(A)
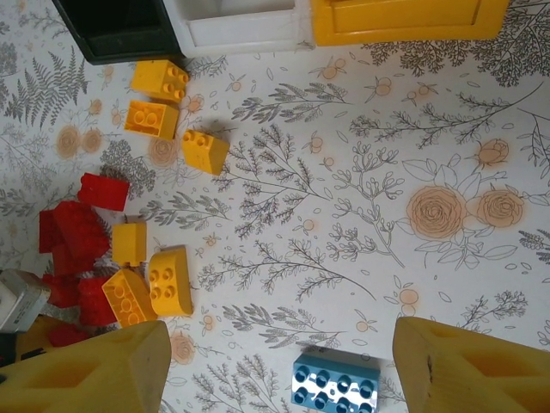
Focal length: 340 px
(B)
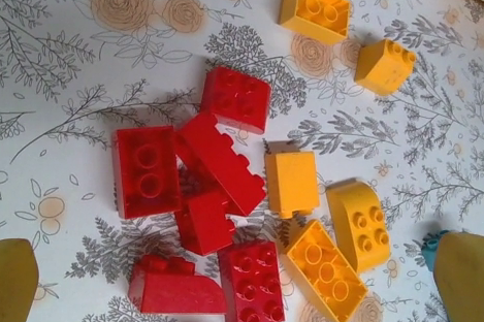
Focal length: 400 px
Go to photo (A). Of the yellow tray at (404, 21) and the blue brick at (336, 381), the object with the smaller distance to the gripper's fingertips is the blue brick.
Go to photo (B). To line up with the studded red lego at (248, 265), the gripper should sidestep right.
